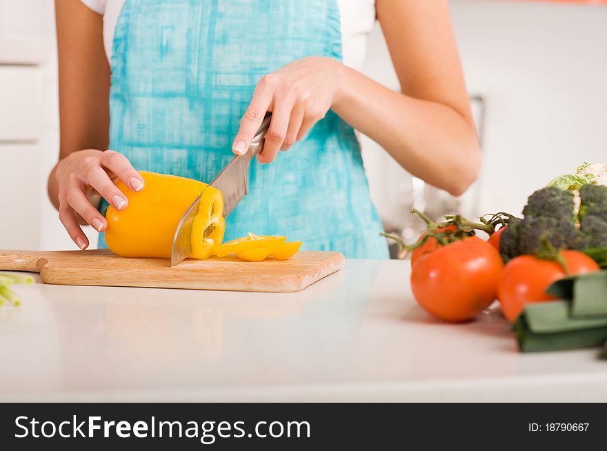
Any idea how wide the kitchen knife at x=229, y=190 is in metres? The kitchen knife at x=229, y=190: about 0.04 m.
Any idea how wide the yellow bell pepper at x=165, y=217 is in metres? The yellow bell pepper at x=165, y=217: about 0.10 m.
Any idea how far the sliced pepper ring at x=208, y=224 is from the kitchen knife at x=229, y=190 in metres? Roughly 0.10 m.
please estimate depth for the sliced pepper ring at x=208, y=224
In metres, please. Close to 1.29 m.
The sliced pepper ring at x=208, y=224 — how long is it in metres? close to 0.08 m
